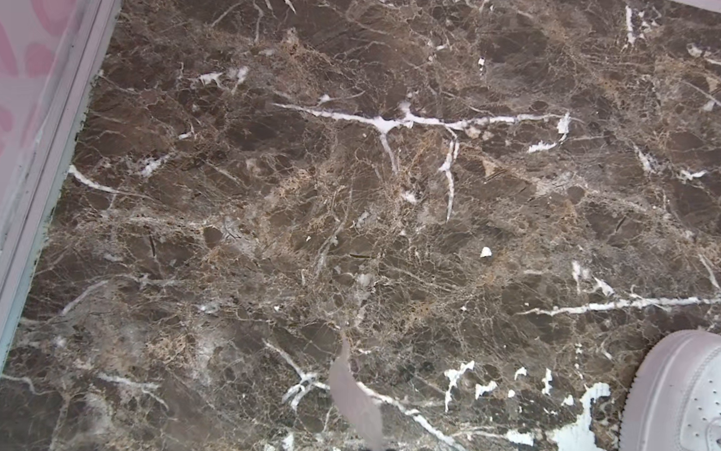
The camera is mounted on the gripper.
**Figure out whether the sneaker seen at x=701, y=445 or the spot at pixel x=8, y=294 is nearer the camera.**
sneaker seen at x=701, y=445

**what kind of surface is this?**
it's a dark brown marble-patterned surface with white veins and patches.

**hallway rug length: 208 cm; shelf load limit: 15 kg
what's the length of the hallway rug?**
the hallway rug is 208 cm long.

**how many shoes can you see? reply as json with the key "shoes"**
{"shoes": 1}

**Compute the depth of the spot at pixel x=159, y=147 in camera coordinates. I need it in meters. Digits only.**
0.333

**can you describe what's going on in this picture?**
the view is mostly a brown marble-look surface with white and tan veins and some worn white patches. part of a white shoe pokes in at the bottom right, and a pale pinkish strip with a pink-patterned panel runs along the left edge. there's also a thin, pinkish-grey leaf-shaped thing near the bottom middle.

